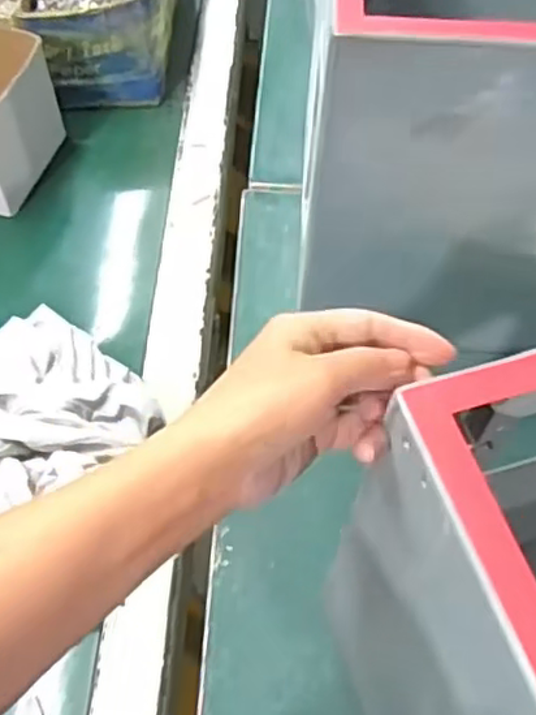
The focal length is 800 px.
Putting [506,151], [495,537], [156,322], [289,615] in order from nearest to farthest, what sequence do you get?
1. [495,537]
2. [506,151]
3. [289,615]
4. [156,322]

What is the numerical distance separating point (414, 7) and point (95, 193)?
0.362 m

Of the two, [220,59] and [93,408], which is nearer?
[93,408]

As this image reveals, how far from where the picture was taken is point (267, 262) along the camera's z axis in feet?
2.506

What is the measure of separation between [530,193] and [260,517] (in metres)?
0.311

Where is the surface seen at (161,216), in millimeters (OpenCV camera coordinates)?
(-105, -139, 780)

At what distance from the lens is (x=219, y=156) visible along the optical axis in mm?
819

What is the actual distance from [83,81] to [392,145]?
1.494 ft

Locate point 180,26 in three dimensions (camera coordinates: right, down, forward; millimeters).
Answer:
(-106, -398, 949)

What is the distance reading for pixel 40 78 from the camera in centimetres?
76.9

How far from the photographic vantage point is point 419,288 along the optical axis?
2.077ft

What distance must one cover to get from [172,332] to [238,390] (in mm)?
404

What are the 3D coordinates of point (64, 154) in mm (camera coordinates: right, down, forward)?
(-217, -217, 840)

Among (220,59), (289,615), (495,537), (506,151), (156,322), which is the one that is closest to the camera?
(495,537)

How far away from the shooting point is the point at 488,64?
47.5 centimetres

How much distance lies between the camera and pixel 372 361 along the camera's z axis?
330 millimetres

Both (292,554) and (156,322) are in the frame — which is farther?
(156,322)

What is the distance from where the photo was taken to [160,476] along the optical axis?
0.292 m

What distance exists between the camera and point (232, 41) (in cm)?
92.2

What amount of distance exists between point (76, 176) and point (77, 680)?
498mm

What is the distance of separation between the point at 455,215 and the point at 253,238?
0.253 metres

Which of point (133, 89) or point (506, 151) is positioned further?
point (133, 89)

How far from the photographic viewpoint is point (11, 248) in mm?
770
